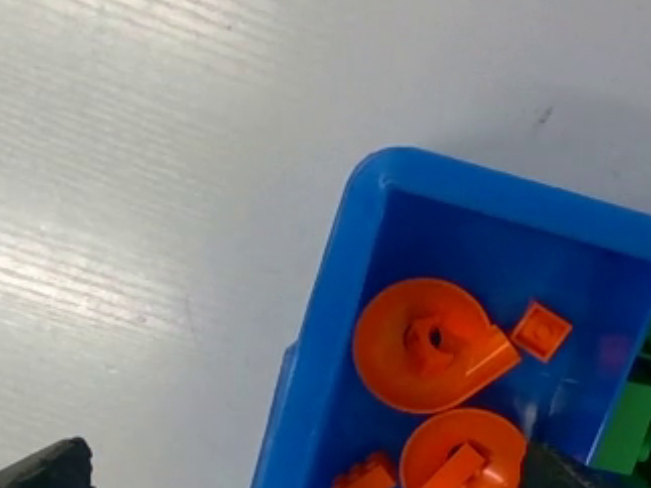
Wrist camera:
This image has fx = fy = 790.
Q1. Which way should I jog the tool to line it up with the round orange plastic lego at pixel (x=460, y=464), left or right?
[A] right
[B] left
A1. A

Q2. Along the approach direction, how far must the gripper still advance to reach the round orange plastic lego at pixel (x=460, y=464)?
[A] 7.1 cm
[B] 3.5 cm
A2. A

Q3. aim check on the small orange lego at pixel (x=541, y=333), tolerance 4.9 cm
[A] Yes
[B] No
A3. B

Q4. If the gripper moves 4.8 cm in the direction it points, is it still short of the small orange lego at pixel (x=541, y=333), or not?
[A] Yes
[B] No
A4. A

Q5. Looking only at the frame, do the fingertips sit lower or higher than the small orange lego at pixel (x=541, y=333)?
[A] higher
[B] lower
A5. B

